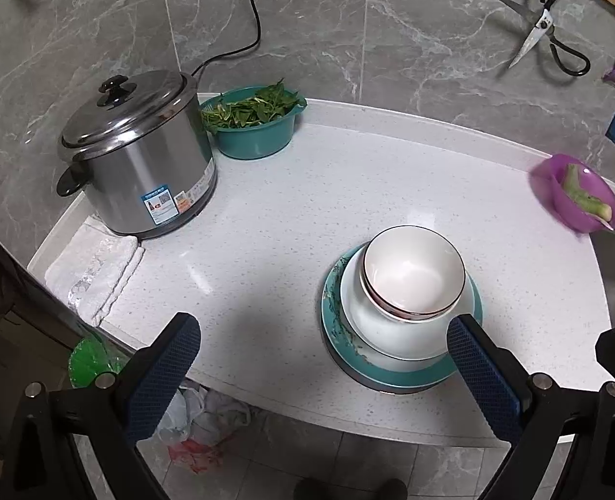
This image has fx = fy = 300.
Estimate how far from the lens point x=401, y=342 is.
29.9cm
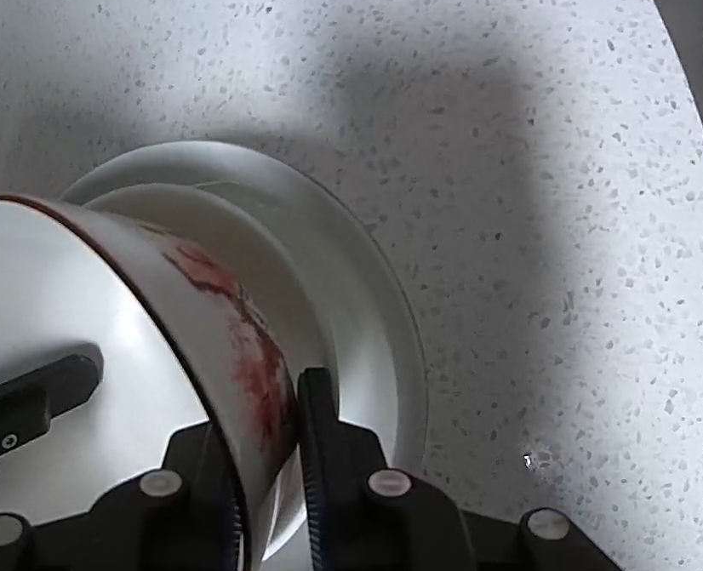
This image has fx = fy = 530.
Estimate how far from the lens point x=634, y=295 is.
17.7cm
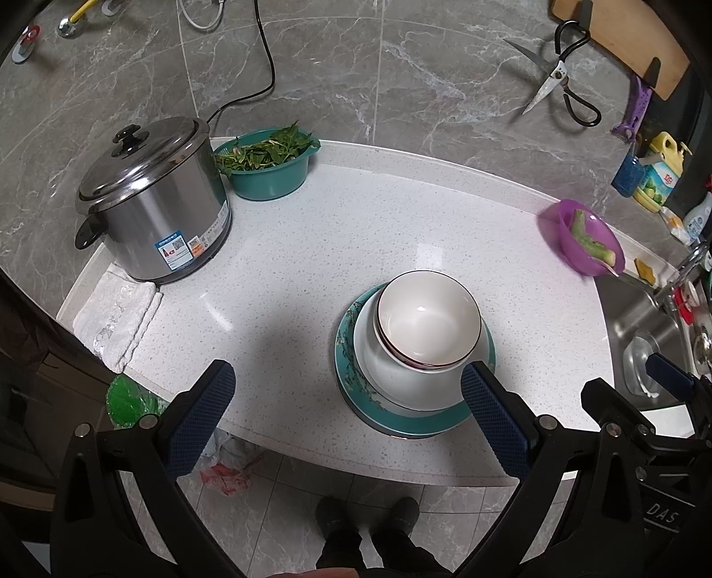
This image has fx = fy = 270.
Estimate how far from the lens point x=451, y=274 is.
44.0cm
